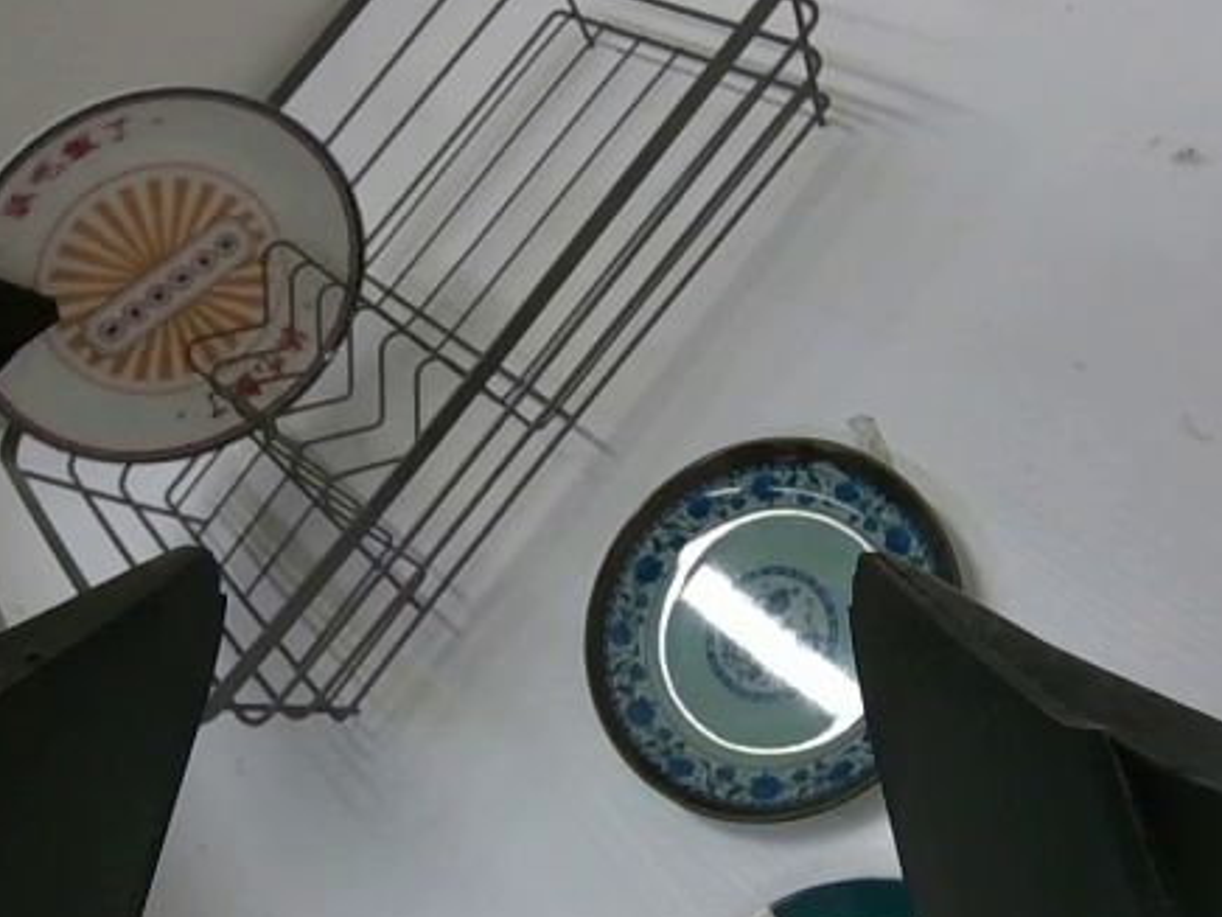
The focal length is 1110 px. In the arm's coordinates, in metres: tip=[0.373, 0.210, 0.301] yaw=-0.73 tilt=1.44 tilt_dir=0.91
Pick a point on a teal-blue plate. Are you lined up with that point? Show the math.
Teal-blue plate: at (721, 649)
Spot straight below the gripper: (967, 888)
Error right in the picture ~ -0.079 m
Error up in the picture ~ 0.094 m
Picture right, in the arm's axes = (cos(yaw), sin(yaw)) = (cos(-0.73), sin(-0.73)) = (0.745, -0.667)
Picture up, in the arm's axes = (-sin(yaw), cos(yaw)) = (0.667, 0.745)
Move = error right * picture right + error up * picture up = -0.079 * (0.745, -0.667) + 0.094 * (0.667, 0.745) = (0.004, 0.123) m
Target = tip + move = (0.373, 0.210) + (0.004, 0.123) = (0.377, 0.333) m
Distance to move = sqrt(0.004**2 + 0.123**2) = 0.123 m
Lined up (within 0.02 m)? 0.123 >= 0.02, so no
